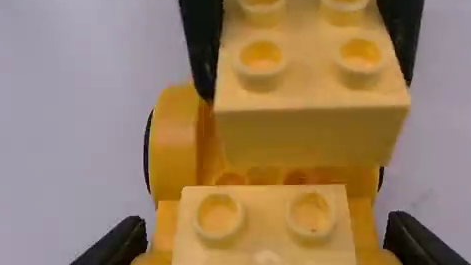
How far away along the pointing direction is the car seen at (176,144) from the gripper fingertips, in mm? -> 6 mm or so.
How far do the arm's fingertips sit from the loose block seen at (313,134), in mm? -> Close to 38 mm.
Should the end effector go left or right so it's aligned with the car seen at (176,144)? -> Hmm, left.
